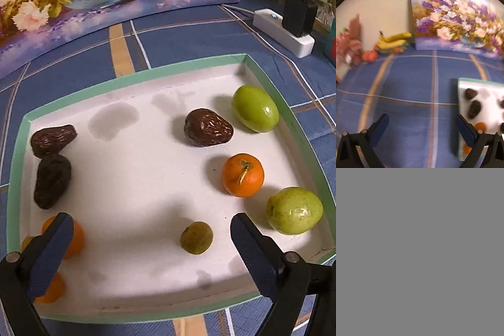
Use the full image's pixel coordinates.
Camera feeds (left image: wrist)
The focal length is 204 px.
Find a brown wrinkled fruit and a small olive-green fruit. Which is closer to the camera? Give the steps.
Brown wrinkled fruit: pixel (207, 127), depth ≈ 16.7 cm
Small olive-green fruit: pixel (196, 237), depth ≈ 13.8 cm
Comparison: 13.8 < 16.7
Answer: small olive-green fruit
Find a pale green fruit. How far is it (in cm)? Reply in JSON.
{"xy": [294, 210], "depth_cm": 11.7}
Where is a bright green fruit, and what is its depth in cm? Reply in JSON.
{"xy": [255, 108], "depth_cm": 16.3}
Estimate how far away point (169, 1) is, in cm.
31.9
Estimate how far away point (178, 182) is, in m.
0.180
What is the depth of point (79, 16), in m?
0.312
